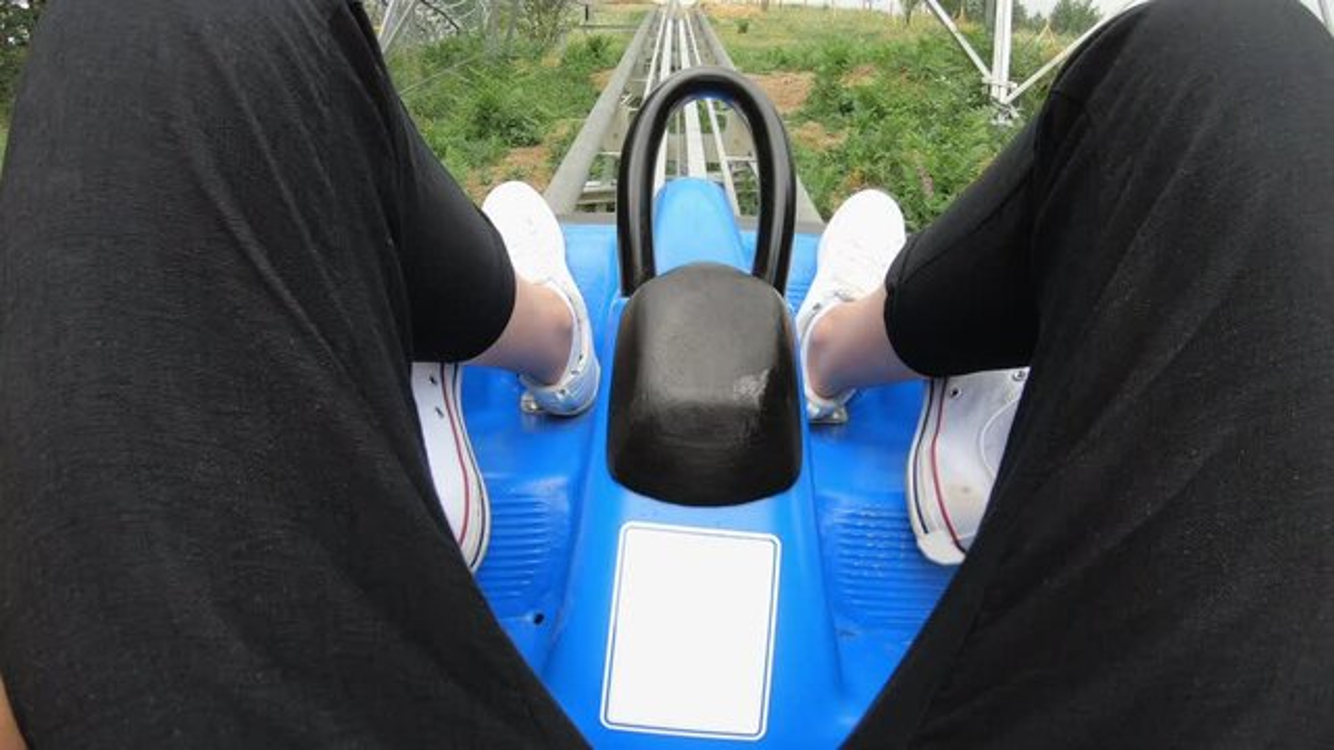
### Determine whether the rectangular white sticker is narrower than 18 centimetres. (yes/no)
yes

### Which of the two, the sneaker sole at (x=453, y=457) or the white sneaker at (x=553, y=273), is further from the camera?
the white sneaker

